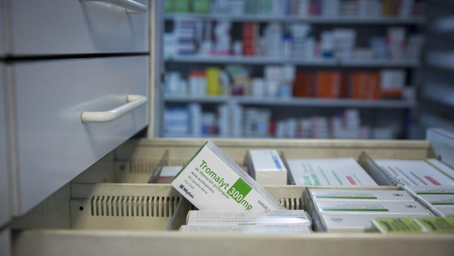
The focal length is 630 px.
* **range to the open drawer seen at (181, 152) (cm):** 83.5
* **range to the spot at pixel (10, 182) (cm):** 51.1
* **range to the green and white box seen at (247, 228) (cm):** 59.9
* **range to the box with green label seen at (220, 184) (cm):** 65.0
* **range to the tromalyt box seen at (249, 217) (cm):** 62.7
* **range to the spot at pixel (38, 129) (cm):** 53.8
